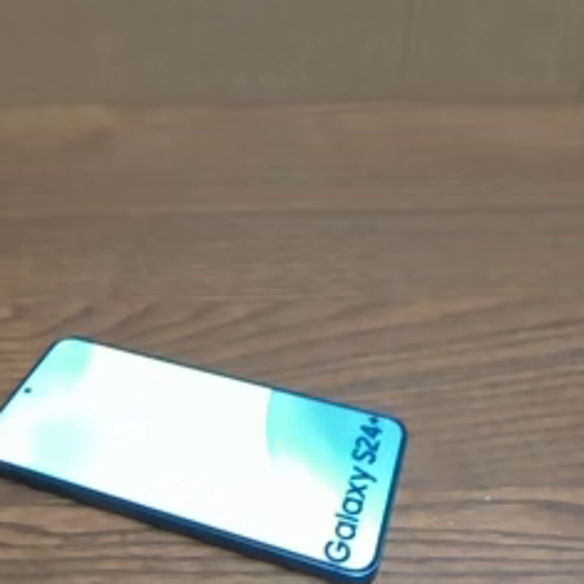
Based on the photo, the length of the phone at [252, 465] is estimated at 6.1 inches.
